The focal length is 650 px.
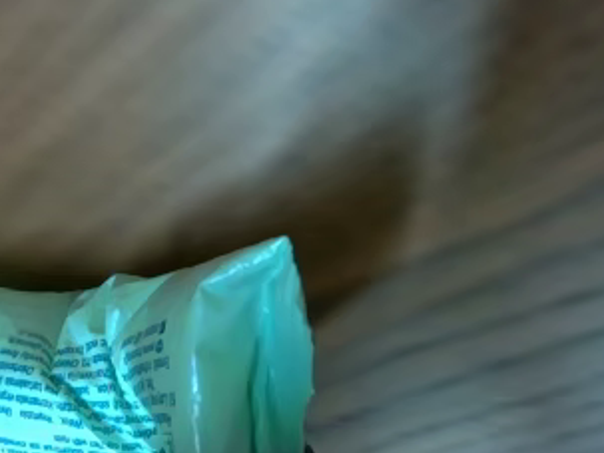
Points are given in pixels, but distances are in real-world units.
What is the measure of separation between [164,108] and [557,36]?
0.230 feet

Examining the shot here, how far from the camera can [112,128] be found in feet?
0.424

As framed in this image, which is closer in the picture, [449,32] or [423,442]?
[449,32]

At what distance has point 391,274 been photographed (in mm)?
128

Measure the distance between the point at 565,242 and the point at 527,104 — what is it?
0.026 meters

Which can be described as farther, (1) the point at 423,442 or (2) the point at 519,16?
(1) the point at 423,442

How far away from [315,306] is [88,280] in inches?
2.07

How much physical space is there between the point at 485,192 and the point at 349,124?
0.088ft

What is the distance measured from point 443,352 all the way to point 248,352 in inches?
2.35

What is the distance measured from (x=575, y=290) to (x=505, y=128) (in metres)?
0.033

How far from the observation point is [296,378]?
87 millimetres

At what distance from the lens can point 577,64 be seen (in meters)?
0.109

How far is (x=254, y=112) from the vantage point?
4.82 inches

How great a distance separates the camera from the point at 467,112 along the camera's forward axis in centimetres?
11.5

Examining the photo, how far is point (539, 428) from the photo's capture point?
0.437 ft

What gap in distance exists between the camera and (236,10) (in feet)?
0.382

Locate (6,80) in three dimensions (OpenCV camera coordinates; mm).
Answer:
(-62, -31, 130)

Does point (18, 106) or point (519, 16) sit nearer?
point (519, 16)

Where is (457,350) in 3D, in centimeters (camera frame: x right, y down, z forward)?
(3.0, 2.4, 13.1)

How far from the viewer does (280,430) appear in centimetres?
8.2

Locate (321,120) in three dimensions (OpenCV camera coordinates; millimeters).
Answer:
(3, -19, 120)
